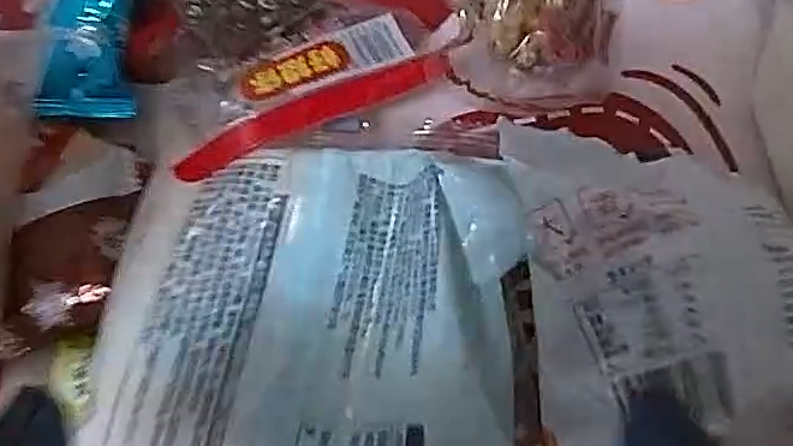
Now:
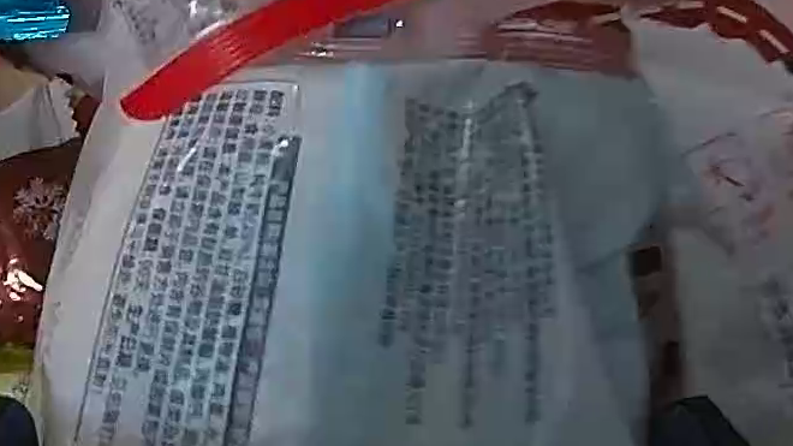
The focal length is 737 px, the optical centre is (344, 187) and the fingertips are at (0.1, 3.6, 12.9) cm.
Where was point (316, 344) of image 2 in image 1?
[287, 324]
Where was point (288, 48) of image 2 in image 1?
[286, 138]
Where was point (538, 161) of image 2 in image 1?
[436, 214]
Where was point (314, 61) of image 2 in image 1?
[301, 147]
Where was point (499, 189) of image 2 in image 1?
[411, 232]
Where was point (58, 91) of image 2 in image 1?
[126, 157]
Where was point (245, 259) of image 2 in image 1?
[246, 270]
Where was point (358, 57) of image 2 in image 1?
[331, 145]
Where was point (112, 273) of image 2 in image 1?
[159, 275]
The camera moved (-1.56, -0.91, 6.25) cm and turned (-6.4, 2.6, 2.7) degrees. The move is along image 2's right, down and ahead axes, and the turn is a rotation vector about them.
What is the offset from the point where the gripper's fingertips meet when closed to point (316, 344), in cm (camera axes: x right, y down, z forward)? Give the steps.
In image 1: (287, 324)
Lens distortion: small
Without the rotation = (287, 324) rotated by (6.4, -2.6, -2.7) degrees = (259, 244)
Shift in y = 244 − 344 = -100 px
Pixels from centre = 244 − 187 = 57 px
Depth = (focal length × move down − pixels from centre × move ahead) / shift = (737 × (-0.91) − 57 × 6.25) / (-100) = (-670.67 − 356.25) / (-100) = -1026.92 / (-100) = 10.3 cm
Right of the camera = (x − centre x) × depth / focal length = (316 − 344) × 10.3 / 737 = -0.4 cm
Down from the camera = (y − centre y) × depth / focal length = (344 − 187) × 10.3 / 737 = 2.2 cm
Offset = (right, down, depth) − fingertips = (-0.4, 2.2, 10.3) − (0.1, 3.6, 12.9) = (-0.5, -1.4, -2.6) cm
Between the fingers? no
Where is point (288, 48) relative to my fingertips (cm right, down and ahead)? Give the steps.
In image 1: (286, 138)
Lens distortion: small
Without the rotation = (286, 138) rotated by (6.4, -2.6, -2.7) degrees = (247, 58)
Shift in x = 247 − 288 = -41 px
Pixels from centre = 247 − 344 = -97 px
Depth = (focal length × move right − pixels from centre × move ahead) / shift = (737 × (-1.56) − (-97) × 6.25) / (-41) = (-1149.72 − (-606.25)) / (-41) = -543.47 / (-41) = 13.3 cm
Right of the camera = (x − centre x) × depth / focal length = (288 − 344) × 13.3 / 737 = -1.0 cm
Down from the camera = (y − centre y) × depth / focal length = (48 − 187) × 13.3 / 737 = -2.5 cm
Offset = (right, down, depth) − fingertips = (-1.0, -2.5, 13.3) − (0.1, 3.6, 12.9) = (-1.1, -6.1, 0.4) cm
Between the fingers? no
